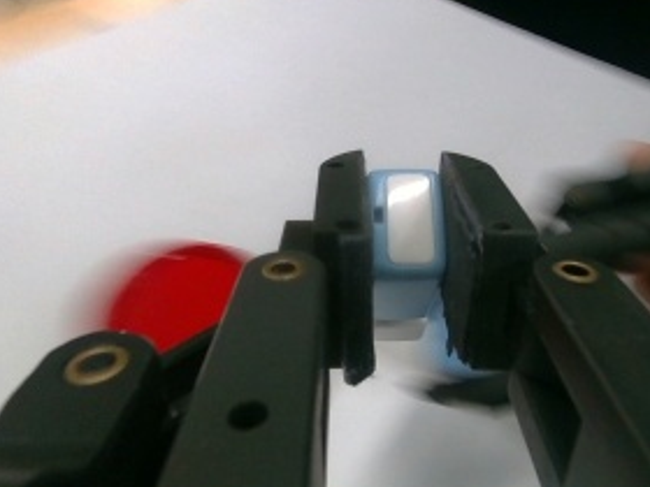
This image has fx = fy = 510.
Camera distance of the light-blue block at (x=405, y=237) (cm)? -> 10.2
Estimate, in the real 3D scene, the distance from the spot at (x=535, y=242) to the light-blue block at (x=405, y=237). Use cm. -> 2.8
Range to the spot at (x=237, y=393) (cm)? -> 5.7
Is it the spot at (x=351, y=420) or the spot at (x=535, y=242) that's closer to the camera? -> spot at (x=535, y=242)
